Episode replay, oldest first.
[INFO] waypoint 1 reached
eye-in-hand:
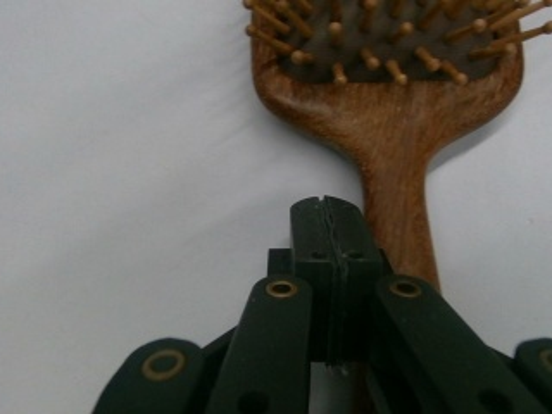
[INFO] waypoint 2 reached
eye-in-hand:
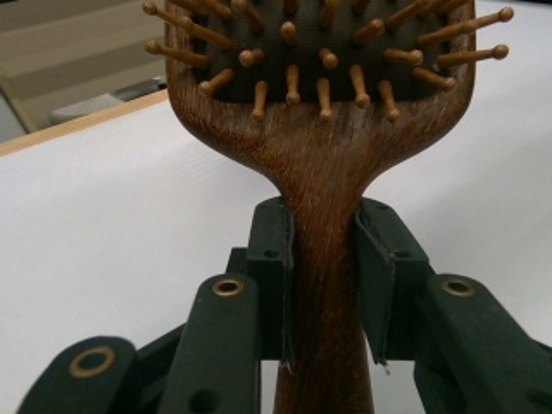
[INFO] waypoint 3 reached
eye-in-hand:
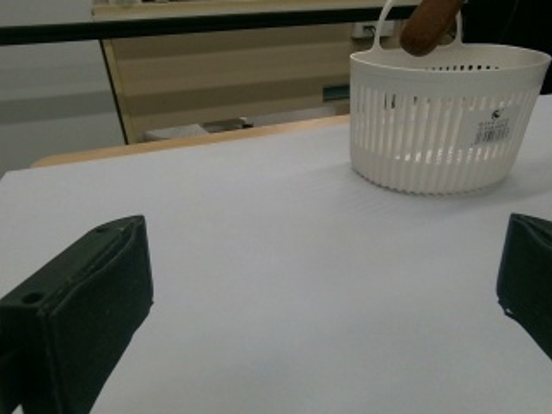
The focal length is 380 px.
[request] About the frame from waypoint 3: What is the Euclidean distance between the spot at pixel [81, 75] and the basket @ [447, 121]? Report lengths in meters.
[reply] Close to 1.287 meters.
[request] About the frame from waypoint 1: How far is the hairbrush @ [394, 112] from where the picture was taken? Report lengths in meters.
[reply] Depth: 0.107 meters.
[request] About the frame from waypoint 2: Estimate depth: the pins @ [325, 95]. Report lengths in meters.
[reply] Its depth is about 0.077 meters.
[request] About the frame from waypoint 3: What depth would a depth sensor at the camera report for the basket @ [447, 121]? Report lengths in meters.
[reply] The camera is 0.275 meters from the basket @ [447, 121].
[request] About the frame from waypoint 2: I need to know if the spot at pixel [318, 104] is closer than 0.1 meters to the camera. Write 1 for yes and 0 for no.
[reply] 1
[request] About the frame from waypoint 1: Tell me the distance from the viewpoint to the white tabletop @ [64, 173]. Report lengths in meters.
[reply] Depth: 0.127 meters.
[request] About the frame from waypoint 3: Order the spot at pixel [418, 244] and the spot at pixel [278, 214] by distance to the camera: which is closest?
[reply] It's the spot at pixel [418, 244].
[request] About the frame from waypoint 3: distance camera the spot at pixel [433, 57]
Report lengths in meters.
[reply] It's about 0.356 meters away.
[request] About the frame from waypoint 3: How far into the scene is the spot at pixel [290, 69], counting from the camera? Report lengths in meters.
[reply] Roughly 1.482 meters.
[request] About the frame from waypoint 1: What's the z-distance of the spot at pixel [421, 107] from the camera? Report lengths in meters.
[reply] 0.106 meters.
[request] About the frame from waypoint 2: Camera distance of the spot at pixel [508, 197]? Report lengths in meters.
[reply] Its depth is about 0.223 meters.
